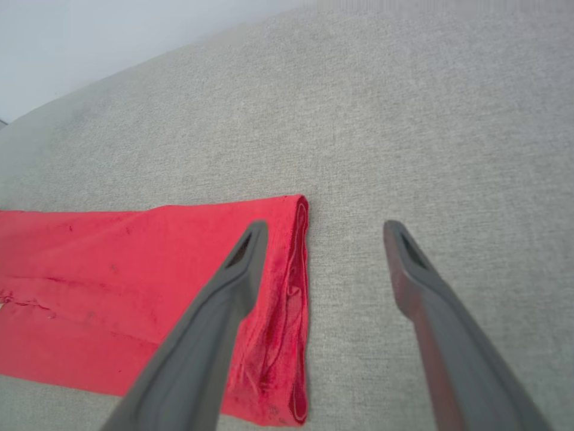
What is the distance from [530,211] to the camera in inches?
5.89

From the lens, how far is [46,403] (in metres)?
0.25

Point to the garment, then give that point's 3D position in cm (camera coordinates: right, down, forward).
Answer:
[120, 287], at (-13.2, 5.7, 24.7)

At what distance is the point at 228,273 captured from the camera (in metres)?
0.09

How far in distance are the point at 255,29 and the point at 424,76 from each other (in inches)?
9.52

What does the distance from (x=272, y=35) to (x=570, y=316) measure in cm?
36.8

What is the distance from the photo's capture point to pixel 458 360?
0.186 feet

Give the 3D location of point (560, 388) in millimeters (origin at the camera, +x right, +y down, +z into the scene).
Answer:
(128, 82, 118)

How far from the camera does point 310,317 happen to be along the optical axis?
181 millimetres

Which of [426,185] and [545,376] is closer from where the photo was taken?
[545,376]

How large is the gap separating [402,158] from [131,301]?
22.7 cm

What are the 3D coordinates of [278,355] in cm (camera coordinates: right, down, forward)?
(-0.5, 8.5, 17.8)

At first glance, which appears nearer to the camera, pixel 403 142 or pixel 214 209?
pixel 403 142

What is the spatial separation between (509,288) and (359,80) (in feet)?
0.63

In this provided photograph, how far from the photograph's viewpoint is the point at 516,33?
0.20 meters

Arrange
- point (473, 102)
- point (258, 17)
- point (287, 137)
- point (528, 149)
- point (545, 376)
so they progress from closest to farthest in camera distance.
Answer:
point (545, 376), point (528, 149), point (473, 102), point (287, 137), point (258, 17)

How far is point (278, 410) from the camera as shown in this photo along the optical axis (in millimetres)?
167

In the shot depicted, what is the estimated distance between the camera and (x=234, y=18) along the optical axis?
0.54 meters
